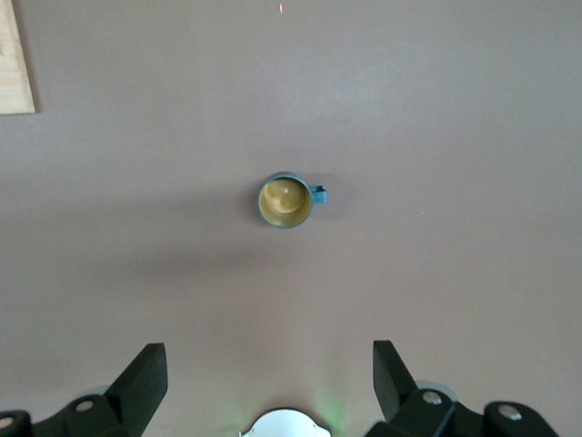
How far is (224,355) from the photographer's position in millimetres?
692

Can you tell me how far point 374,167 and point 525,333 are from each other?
0.46 meters

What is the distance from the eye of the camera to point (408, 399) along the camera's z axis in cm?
10.9

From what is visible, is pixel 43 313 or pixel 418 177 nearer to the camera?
pixel 418 177

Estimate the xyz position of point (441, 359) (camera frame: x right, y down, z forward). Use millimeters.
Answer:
(297, 279, 700)

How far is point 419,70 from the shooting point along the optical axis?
573mm

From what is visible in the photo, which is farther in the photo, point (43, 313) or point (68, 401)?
point (68, 401)

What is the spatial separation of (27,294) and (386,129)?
0.72m

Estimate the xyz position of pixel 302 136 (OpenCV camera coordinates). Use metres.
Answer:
(0.015, -0.142, 0.595)

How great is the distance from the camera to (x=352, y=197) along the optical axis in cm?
62.1

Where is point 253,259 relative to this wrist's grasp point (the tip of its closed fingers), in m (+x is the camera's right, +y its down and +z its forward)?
(-0.062, 0.013, 0.482)

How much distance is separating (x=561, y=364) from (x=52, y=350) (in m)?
1.02

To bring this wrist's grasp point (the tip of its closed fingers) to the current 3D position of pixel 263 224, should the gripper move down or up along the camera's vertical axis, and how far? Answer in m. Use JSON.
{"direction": "up", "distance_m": 0.052}

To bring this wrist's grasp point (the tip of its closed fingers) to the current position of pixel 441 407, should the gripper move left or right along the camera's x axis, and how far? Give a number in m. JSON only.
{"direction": "right", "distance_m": 0.053}

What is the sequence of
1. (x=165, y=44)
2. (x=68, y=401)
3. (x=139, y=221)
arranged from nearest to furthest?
(x=165, y=44), (x=139, y=221), (x=68, y=401)

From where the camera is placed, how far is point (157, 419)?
72.5 cm

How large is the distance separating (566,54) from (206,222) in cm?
66.2

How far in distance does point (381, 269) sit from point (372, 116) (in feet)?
0.90

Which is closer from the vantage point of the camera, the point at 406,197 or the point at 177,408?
the point at 406,197

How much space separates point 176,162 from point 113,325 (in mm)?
343

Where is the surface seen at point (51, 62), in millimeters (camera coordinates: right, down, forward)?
(-390, -254, 562)

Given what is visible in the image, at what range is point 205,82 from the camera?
1.879ft

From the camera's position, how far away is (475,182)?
618mm

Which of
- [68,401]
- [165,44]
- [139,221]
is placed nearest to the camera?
[165,44]

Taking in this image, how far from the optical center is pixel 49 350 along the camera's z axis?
2.243 ft

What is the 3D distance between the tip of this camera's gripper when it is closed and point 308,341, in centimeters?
55.4

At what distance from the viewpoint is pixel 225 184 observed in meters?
0.61
